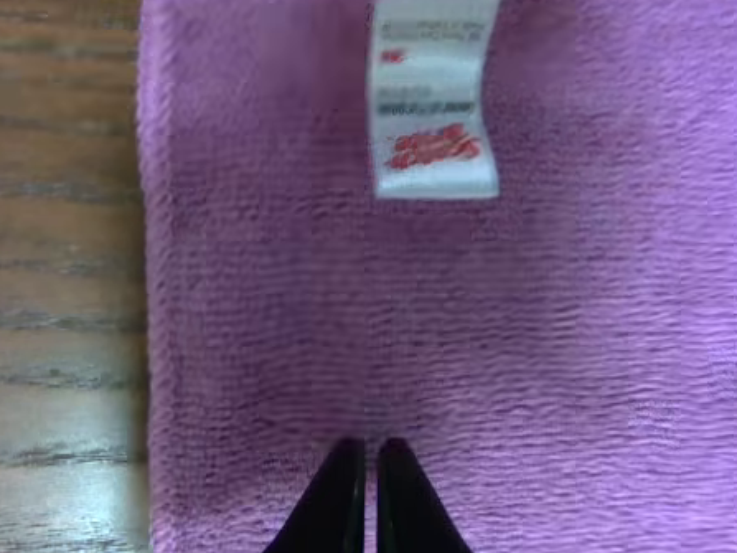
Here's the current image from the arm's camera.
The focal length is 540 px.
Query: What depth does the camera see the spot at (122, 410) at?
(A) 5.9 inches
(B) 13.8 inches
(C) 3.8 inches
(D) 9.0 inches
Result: (C) 3.8 inches
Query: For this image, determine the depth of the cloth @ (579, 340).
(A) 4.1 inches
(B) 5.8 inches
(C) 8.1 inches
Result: (A) 4.1 inches
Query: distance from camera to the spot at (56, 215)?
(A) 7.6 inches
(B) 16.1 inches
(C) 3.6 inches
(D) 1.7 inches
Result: (C) 3.6 inches
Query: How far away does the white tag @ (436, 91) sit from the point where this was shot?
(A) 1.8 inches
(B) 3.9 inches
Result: (B) 3.9 inches
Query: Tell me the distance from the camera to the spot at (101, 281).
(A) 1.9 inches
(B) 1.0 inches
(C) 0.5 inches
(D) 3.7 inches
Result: (D) 3.7 inches
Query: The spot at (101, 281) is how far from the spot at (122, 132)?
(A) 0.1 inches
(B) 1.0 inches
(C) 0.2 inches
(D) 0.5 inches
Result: (B) 1.0 inches
